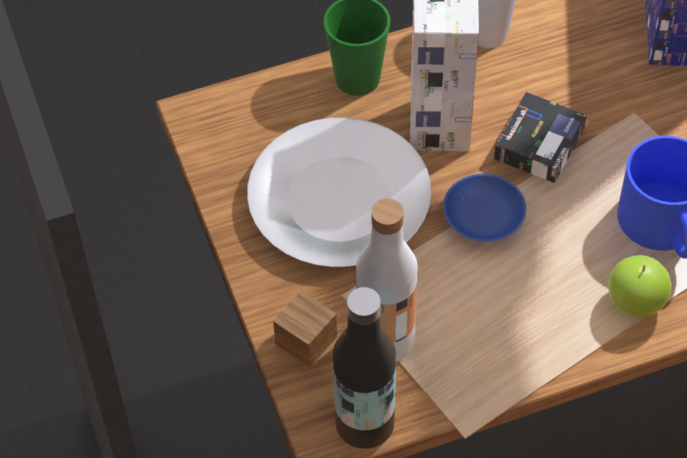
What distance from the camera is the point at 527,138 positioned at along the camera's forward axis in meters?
1.86

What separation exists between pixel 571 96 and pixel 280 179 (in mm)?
355

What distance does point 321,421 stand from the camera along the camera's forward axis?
1.70 m

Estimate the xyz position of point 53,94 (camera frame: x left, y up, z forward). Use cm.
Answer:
(48.1, 22.3, 277.1)

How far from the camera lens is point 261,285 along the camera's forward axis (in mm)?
1789

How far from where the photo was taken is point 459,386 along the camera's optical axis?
5.621 feet

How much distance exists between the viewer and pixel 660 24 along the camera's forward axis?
1896 millimetres

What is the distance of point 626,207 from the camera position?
5.860ft

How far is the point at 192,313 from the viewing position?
8.287ft

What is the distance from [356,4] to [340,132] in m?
0.15

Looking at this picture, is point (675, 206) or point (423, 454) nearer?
point (675, 206)

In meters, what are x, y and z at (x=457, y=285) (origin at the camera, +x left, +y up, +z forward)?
(-0.122, -0.061, 1.783)

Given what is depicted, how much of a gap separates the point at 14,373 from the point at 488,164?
0.93 metres

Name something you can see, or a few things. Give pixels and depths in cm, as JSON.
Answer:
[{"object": "plate", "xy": [334, 188], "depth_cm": 185.6}, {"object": "bottle", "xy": [391, 274], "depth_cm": 160.4}]

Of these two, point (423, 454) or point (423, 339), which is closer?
point (423, 339)

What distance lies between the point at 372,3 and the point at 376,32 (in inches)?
1.55

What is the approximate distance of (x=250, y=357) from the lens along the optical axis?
8.139ft

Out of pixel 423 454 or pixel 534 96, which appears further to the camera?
pixel 423 454
